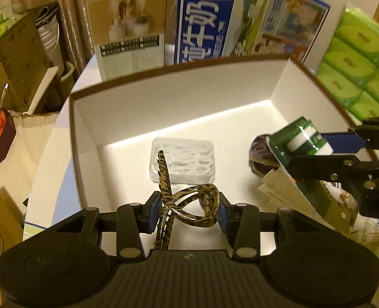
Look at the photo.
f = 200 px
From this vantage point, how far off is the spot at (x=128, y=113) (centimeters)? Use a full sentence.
From where the picture was taken, the spot at (x=128, y=113) is about 24.8 cm away.
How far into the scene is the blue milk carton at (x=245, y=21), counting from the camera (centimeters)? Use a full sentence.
Relative to the camera, the blue milk carton at (x=245, y=21) sits at a depth of 28.3 cm.
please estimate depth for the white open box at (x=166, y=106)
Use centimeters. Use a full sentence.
In this image, the depth of the white open box at (x=166, y=106) is roughly 26.9 cm.
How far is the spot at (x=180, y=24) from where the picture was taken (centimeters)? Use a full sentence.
The spot at (x=180, y=24) appears at a camera distance of 29.5 cm.
